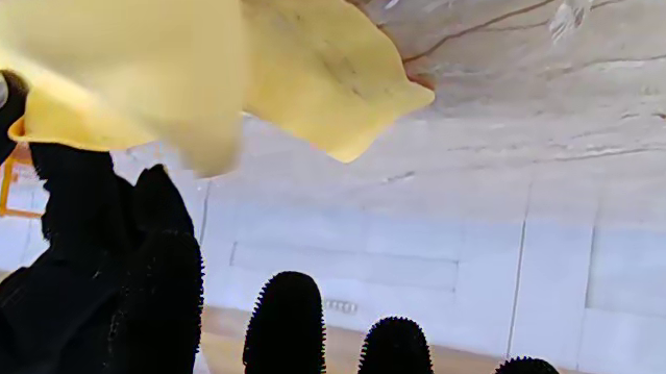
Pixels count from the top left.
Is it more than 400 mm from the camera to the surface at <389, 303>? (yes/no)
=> yes
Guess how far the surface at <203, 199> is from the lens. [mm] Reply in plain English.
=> Close to 666 mm.
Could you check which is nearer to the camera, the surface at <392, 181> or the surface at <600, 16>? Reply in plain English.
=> The surface at <600, 16>, I think.
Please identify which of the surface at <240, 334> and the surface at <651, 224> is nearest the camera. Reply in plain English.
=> The surface at <651, 224>, I think.
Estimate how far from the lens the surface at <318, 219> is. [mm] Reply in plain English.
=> I'd estimate 591 mm.
